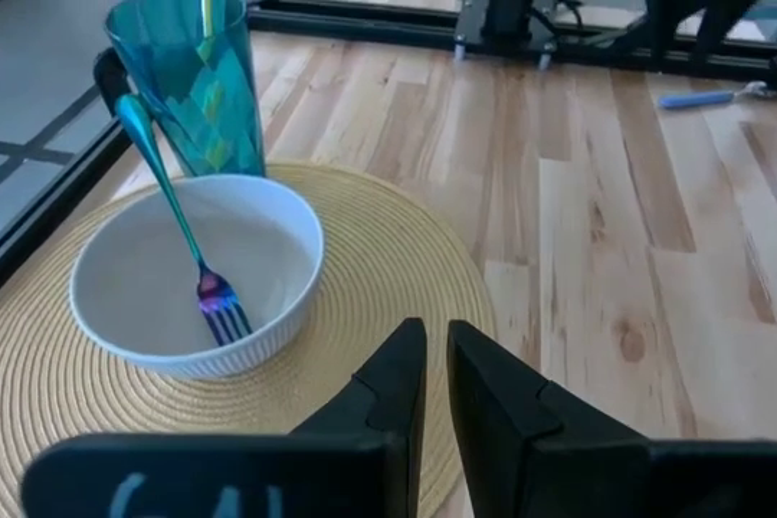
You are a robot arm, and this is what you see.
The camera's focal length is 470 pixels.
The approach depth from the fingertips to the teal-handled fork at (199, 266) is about 21.1 cm.
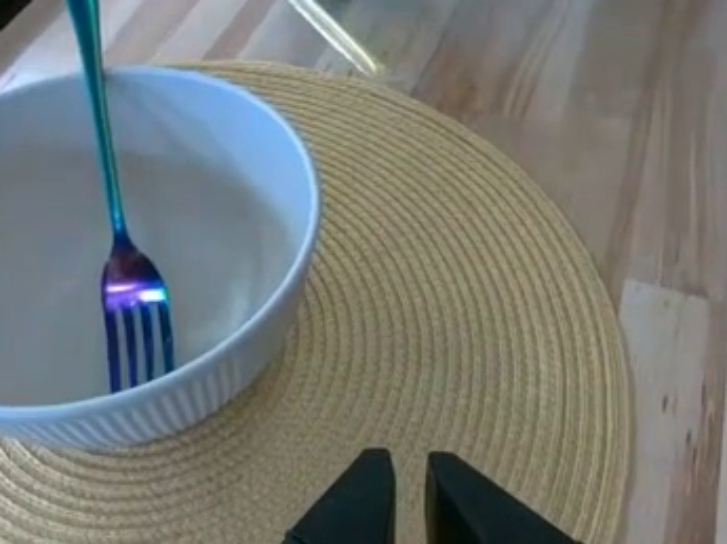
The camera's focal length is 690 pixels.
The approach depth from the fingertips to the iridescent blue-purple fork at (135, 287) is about 15.1 cm.
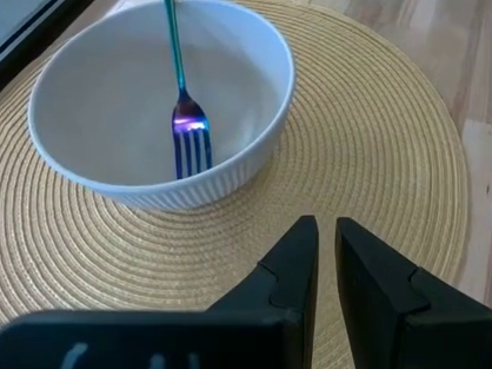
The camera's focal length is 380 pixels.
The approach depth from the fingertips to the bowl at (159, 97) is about 17.8 cm.
